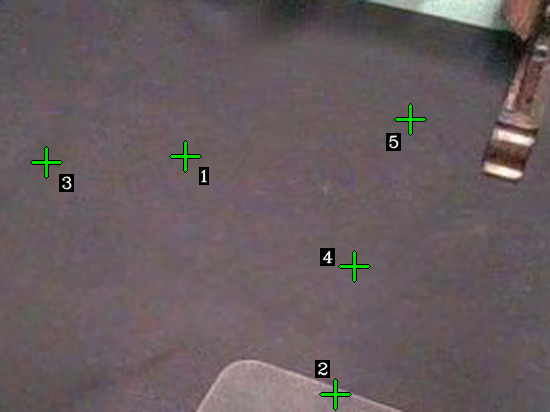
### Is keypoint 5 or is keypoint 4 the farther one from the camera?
keypoint 5

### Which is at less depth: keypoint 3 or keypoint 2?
keypoint 2

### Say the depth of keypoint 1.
0.303 m

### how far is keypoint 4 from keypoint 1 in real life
0.081 m

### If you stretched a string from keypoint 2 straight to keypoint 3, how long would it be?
0.144 m

